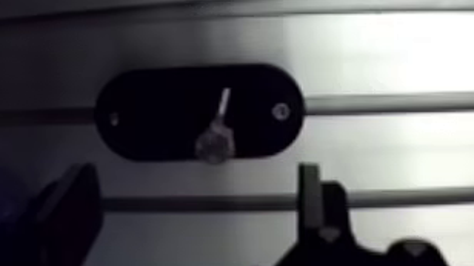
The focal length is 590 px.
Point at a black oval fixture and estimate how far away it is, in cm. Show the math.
Pixel: (170, 128)
Edge pixels: (96, 113), (303, 113)
Span in pixels = 303 - 96 = 207 px
Actual span ≈ 10.4 cm
Distance = focal length · actual span / span in pixels = 590 · 10.4 / 207 = 29.6 cm
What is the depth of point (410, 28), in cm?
28.0
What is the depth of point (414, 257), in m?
0.121
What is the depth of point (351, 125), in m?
0.292
